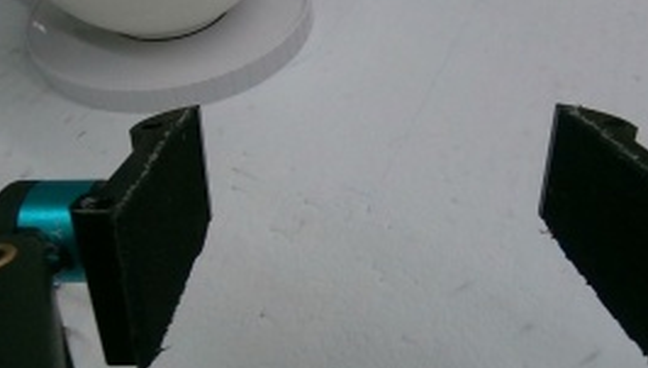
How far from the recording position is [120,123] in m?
0.270

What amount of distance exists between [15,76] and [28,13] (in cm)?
6.7

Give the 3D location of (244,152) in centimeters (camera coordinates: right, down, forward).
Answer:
(-3.8, -1.5, 25.4)

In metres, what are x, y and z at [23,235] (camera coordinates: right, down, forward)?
(-0.042, 0.007, 0.074)

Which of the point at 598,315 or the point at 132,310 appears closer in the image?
the point at 132,310

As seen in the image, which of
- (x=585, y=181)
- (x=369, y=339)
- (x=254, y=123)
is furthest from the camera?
(x=254, y=123)

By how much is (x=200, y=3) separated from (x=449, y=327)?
0.193m

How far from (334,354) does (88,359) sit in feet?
0.288

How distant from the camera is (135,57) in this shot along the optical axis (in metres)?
0.284

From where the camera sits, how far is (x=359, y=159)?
0.816ft

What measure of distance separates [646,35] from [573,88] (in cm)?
7.6

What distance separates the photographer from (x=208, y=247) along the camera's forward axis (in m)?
0.220

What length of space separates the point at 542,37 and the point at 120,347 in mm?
298

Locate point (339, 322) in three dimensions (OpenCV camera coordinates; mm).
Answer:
(6, 51, 197)

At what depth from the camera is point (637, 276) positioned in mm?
85

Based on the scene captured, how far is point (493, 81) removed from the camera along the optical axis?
0.282 metres

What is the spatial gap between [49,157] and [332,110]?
13.9 cm

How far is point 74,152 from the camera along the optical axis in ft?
0.846

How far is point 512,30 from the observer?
31.2 centimetres

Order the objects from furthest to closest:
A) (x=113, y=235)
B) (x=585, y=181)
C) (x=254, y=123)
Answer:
(x=254, y=123) > (x=585, y=181) > (x=113, y=235)

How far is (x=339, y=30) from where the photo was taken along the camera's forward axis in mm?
317

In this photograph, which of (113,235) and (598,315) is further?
(598,315)

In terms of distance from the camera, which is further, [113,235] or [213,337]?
[213,337]
